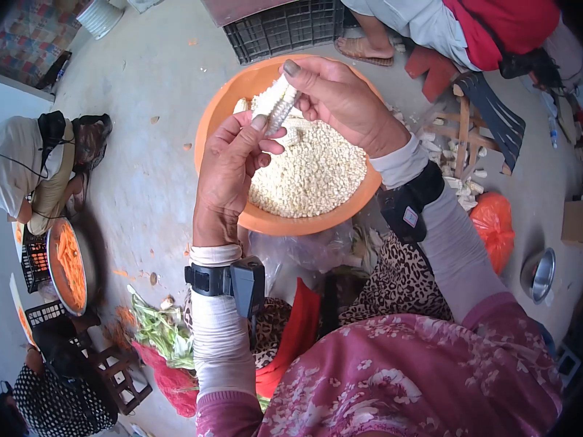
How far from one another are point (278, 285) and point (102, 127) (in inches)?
46.48

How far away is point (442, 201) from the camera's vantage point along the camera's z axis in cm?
20.9

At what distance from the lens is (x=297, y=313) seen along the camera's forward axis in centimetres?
41.7

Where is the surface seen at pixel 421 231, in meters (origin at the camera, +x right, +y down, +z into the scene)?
(0.141, 0.015, 0.215)

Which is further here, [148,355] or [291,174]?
[148,355]

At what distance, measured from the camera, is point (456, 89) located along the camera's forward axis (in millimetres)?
353

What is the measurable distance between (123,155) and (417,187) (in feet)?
3.63

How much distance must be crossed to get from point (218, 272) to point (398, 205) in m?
0.20

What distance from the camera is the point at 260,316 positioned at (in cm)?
37.1

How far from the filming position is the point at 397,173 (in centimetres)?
21.2

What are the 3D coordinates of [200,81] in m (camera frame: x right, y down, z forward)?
(-0.371, -0.564, 0.740)

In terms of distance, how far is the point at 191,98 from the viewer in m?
0.75

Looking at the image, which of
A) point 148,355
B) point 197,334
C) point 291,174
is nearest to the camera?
point 197,334

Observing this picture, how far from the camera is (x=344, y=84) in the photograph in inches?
6.93

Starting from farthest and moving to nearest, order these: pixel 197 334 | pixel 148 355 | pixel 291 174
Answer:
pixel 148 355
pixel 291 174
pixel 197 334

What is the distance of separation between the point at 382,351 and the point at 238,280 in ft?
0.63

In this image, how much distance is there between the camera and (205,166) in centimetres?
21.6

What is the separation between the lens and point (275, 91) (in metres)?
0.21

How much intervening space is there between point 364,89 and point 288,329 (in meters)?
0.39

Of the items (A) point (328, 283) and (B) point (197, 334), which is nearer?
(B) point (197, 334)

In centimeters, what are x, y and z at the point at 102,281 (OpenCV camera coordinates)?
(-96.7, 33.3, 80.8)

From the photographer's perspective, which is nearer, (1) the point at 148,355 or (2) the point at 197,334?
(2) the point at 197,334

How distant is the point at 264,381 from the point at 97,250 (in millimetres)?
1055
